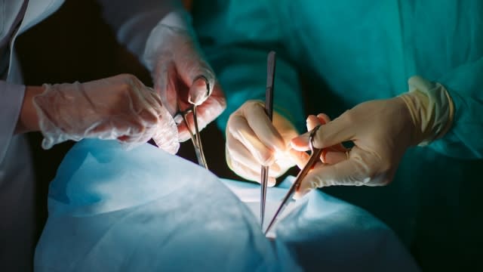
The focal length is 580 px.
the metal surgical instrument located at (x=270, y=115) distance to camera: 65.4cm
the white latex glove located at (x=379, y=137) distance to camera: 62.5cm
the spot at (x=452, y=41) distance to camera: 67.4cm
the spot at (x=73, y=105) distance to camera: 60.3cm
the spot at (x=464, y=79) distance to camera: 63.4cm
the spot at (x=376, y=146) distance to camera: 62.3cm
